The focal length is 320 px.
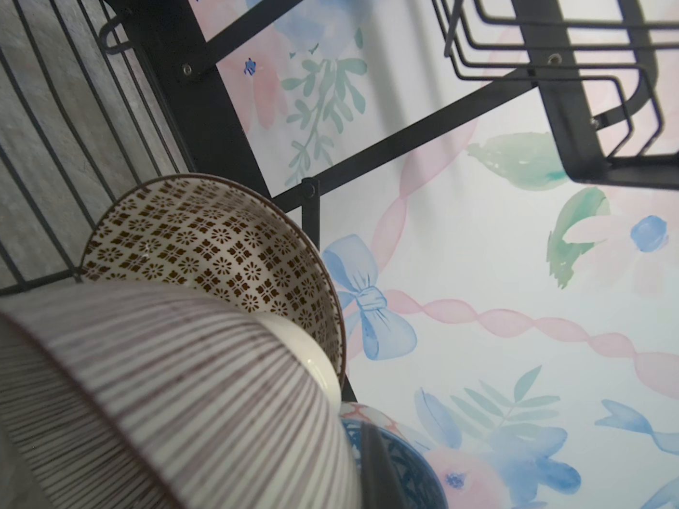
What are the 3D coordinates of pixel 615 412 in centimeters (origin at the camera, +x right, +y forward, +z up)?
(29.1, 33.8, -15.6)

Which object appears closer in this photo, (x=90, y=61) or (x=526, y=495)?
(x=90, y=61)

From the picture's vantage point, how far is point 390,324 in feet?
1.157

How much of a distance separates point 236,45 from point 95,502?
0.216 metres

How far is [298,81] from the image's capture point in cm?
29.2

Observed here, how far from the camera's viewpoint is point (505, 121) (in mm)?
276

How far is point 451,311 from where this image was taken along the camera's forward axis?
33.6 cm

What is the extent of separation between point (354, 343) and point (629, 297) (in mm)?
269

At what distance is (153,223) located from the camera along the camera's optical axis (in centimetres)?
14.1

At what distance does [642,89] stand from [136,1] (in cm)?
28.5

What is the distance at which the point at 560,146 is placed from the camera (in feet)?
0.534

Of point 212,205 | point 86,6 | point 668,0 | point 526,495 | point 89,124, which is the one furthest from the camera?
point 526,495

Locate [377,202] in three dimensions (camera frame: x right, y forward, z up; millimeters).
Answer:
(36, 315, 48)

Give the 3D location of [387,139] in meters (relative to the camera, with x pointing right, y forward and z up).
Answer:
(0.027, 0.186, 0.062)

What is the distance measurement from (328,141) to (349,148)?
2.0cm

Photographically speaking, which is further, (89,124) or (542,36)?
(89,124)

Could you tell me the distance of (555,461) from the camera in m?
0.369

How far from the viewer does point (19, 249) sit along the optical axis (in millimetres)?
136

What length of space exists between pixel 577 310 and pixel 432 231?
15.9 centimetres

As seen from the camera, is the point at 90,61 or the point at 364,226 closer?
the point at 90,61

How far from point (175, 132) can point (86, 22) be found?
0.075m

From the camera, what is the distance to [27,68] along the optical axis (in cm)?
16.6

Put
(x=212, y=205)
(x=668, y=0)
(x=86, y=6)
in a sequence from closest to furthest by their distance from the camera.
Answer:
(x=212, y=205)
(x=86, y=6)
(x=668, y=0)
